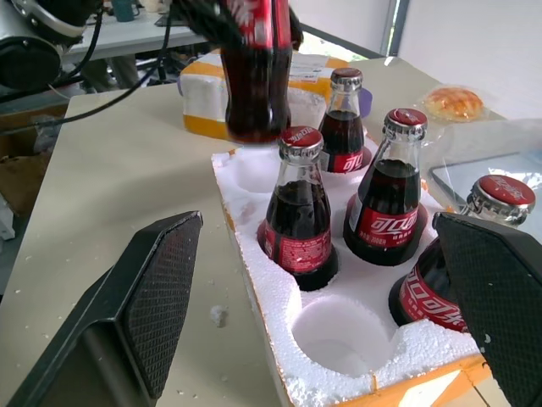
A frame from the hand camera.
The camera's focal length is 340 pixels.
What's the range from the camera to the crate at pixel [356, 339], in millimetres? Leave out the unit. 238
Let me know the depth of point [394, 169]. [millimetres] Leave out the unit. 245
I'd like the distance from the camera to point [437, 367]. [millimetres] Leave out the unit. 190
In this picture, how far from the camera is point [410, 71], in millimetres? Leave out the unit. 826
